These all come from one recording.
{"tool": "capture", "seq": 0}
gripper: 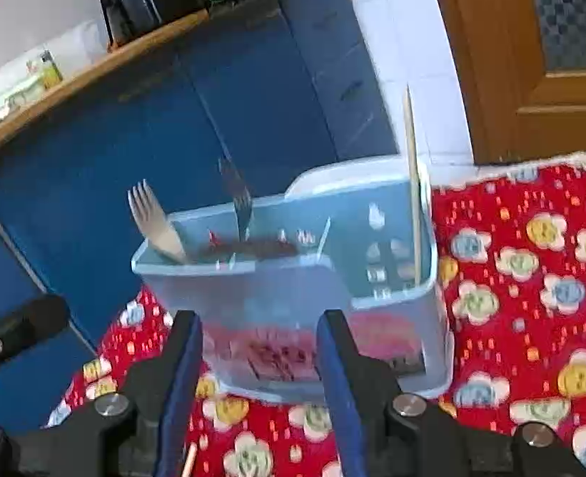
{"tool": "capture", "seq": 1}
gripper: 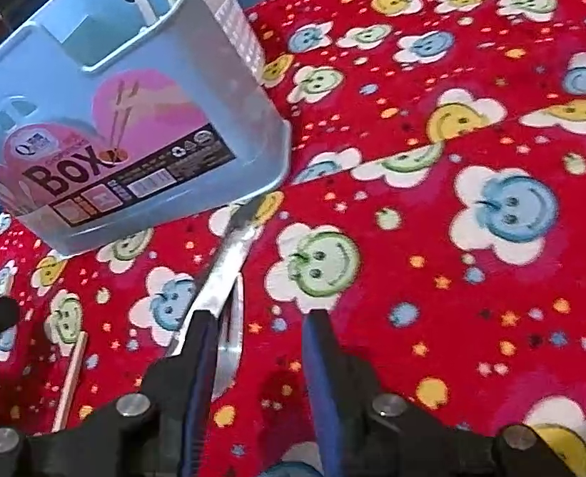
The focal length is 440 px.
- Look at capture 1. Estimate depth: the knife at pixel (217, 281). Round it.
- About 19 cm
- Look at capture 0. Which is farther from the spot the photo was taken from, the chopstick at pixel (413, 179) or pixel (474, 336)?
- Pixel (474, 336)
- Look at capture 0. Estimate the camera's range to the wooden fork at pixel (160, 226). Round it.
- About 31 cm
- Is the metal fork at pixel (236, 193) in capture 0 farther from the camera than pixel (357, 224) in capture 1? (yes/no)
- Yes
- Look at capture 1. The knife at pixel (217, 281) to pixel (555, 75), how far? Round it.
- About 19 cm
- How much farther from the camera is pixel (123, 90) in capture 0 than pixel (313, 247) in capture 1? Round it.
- 53 cm
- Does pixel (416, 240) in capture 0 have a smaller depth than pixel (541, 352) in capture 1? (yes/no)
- No
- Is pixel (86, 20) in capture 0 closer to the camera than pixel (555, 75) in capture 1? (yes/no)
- No
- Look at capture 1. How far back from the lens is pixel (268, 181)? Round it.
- About 23 cm
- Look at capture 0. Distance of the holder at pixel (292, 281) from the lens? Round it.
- About 23 cm
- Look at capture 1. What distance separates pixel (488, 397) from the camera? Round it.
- About 11 cm
